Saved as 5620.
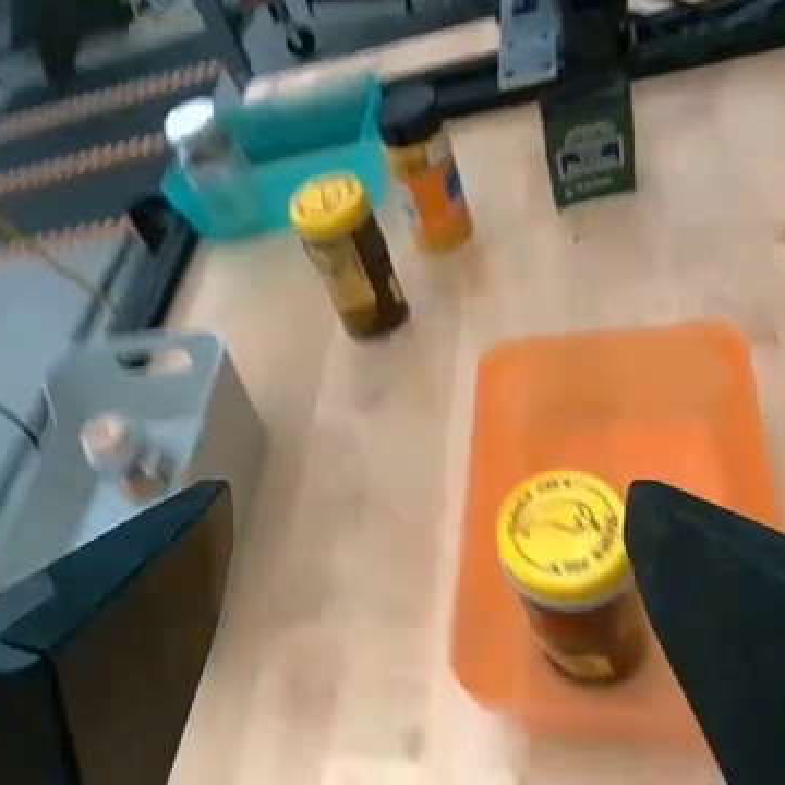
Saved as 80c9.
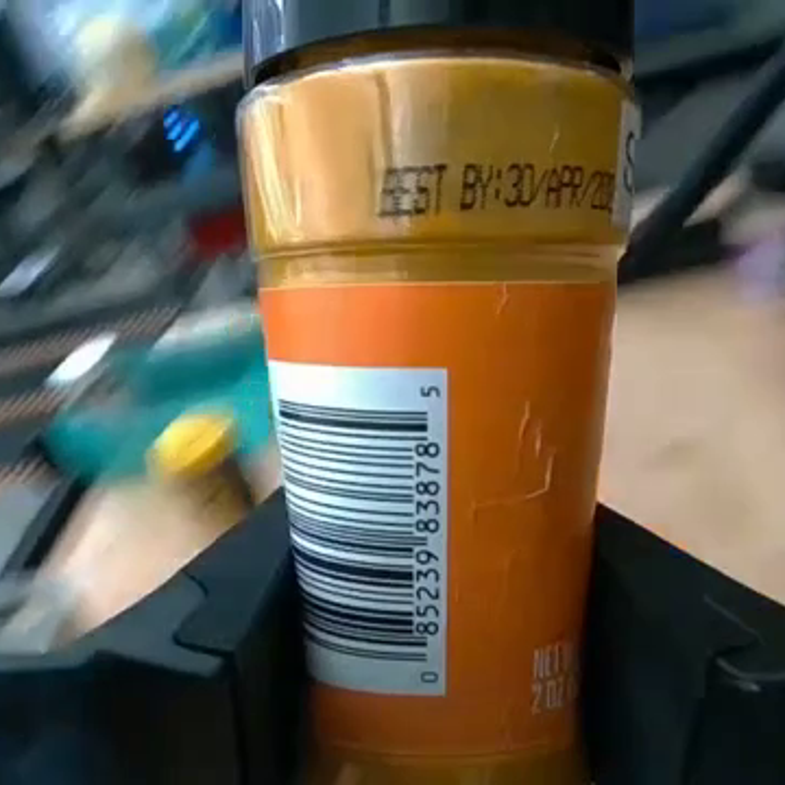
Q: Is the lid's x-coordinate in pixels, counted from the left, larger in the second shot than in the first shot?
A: no
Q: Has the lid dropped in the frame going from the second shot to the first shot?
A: no
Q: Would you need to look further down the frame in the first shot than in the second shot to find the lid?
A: no
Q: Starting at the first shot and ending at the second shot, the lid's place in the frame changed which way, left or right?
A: left
